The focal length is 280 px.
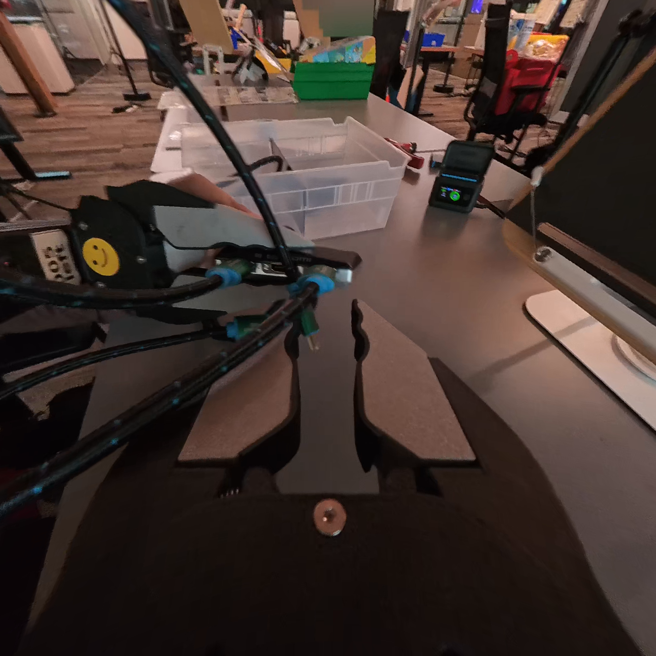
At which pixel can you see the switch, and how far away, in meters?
[303, 260], 0.173 meters

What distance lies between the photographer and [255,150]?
1.545 feet

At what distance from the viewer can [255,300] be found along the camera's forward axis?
18.9 cm

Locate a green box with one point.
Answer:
(333, 80)

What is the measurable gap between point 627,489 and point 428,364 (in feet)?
0.800

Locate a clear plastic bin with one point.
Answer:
(319, 184)

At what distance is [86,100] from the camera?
12.800 ft

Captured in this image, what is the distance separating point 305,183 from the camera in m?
0.335

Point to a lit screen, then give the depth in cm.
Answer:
(454, 194), 45.9 cm

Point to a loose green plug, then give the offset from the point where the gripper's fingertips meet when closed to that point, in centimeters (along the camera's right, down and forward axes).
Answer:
(309,328), offset (-1.1, 1.4, 1.1)

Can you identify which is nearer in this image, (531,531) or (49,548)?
(531,531)

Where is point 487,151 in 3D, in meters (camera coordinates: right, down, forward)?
(0.257, -0.284, 0.444)

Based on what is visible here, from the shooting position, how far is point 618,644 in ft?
0.131

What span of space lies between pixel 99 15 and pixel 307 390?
7.463 m

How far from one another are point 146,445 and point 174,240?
0.496 ft

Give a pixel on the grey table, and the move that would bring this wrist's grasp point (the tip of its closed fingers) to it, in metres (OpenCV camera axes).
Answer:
(443, 284), offset (0.149, -0.042, 0.200)

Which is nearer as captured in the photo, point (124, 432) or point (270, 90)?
point (124, 432)

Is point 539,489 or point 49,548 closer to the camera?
point 539,489

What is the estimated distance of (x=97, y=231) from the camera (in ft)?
0.591

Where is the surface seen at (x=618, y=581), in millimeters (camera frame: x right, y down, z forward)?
(180, 157, 170)

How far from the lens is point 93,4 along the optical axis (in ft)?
14.528

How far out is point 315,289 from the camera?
14.5cm

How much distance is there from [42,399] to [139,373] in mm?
1128
